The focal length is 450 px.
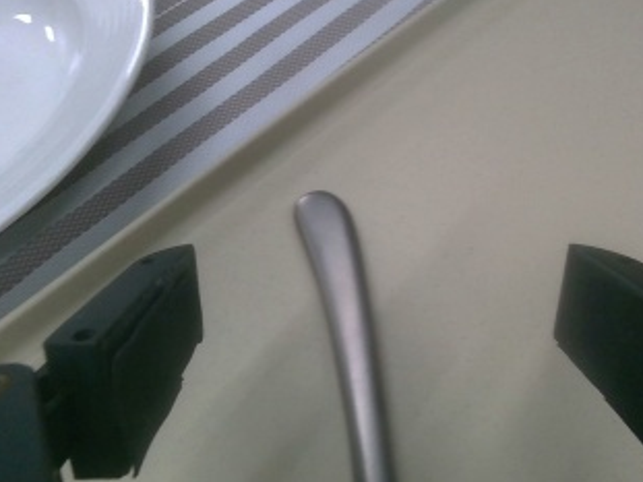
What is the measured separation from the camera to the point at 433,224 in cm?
15.2

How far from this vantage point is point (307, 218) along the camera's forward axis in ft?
0.509

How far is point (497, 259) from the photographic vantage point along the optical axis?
14.5cm

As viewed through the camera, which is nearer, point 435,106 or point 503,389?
point 503,389

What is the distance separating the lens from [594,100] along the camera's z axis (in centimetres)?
17.4

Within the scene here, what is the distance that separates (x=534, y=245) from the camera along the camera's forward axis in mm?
147

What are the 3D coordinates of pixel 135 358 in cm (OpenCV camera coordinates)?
(-2.8, 1.8, 6.9)

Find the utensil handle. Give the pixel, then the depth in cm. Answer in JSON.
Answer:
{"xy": [344, 334], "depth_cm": 13.7}

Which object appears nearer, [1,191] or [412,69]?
[1,191]

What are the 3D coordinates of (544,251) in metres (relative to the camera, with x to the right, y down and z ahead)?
(0.074, 0.003, 0.146)

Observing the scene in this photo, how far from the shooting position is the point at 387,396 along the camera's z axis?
12.9cm

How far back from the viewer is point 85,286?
143 mm

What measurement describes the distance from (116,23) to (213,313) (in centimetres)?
11.5

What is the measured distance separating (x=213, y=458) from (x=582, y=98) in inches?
7.25

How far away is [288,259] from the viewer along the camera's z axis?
5.87 inches

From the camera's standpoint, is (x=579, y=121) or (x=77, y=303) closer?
(x=77, y=303)

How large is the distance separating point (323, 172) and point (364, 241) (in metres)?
0.031

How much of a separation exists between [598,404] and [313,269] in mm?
92
